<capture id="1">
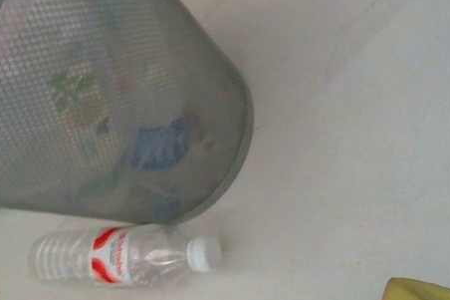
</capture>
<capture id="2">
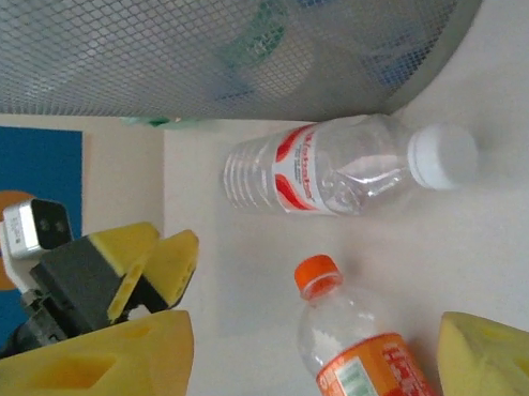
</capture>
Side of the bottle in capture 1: left.
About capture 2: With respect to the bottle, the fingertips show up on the left side of the frame.
